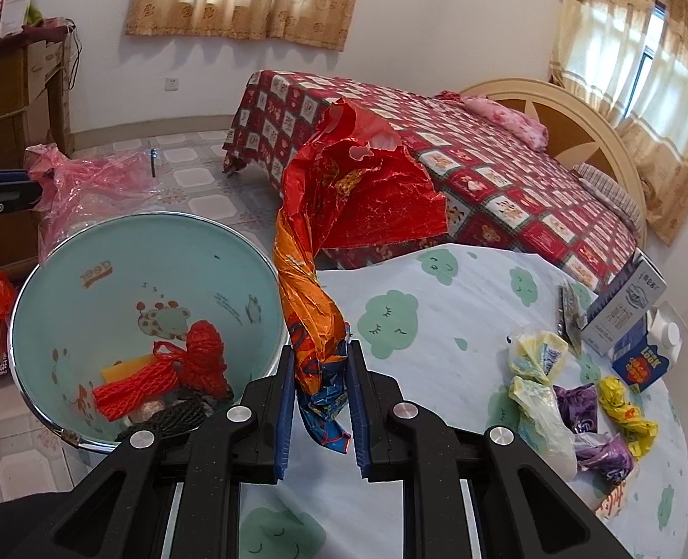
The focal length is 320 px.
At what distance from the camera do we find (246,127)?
1.249 m

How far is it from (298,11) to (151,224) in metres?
2.174

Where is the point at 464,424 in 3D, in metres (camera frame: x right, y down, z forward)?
(0.084, 0.098, 0.191)

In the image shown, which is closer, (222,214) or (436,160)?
(436,160)

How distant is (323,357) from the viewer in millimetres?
115

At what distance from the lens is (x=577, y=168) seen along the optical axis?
1561mm

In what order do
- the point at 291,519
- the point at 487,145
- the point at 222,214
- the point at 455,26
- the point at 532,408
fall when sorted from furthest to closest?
1. the point at 455,26
2. the point at 222,214
3. the point at 487,145
4. the point at 532,408
5. the point at 291,519

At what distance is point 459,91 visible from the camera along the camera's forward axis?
2.360m

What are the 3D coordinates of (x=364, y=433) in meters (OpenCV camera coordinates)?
(0.006, 0.039, 0.074)

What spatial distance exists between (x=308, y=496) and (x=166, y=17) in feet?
6.893

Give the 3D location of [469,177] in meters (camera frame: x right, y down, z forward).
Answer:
(0.276, -0.218, 0.630)

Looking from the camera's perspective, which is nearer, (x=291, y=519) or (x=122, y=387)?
(x=291, y=519)

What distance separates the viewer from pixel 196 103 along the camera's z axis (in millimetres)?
1733

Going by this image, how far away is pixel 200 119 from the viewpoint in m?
1.825

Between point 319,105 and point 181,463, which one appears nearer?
point 181,463

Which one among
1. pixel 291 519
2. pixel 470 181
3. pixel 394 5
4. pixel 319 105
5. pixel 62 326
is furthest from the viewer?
pixel 394 5

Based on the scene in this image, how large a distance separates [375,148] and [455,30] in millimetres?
3136

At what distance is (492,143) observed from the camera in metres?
1.175

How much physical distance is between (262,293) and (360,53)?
263.3cm

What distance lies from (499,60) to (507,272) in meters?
2.694

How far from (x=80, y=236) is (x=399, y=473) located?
0.979 feet

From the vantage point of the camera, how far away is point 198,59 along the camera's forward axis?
4.922ft

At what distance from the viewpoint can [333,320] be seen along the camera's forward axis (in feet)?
0.405
